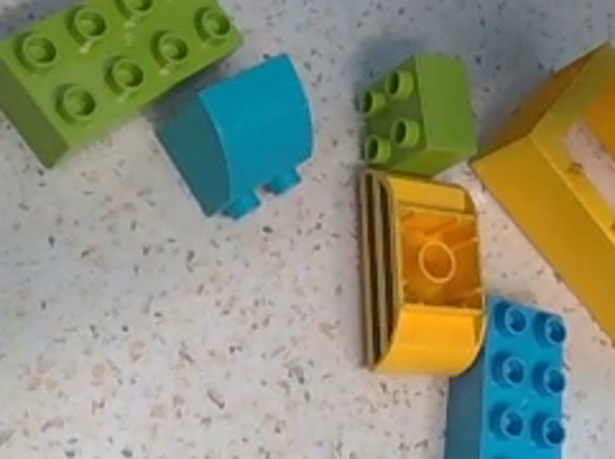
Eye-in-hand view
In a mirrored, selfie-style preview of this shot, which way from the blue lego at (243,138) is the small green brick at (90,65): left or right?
Right.

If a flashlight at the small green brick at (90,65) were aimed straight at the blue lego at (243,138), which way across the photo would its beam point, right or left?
Right.

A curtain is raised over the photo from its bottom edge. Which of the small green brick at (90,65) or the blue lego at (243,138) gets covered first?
The blue lego.

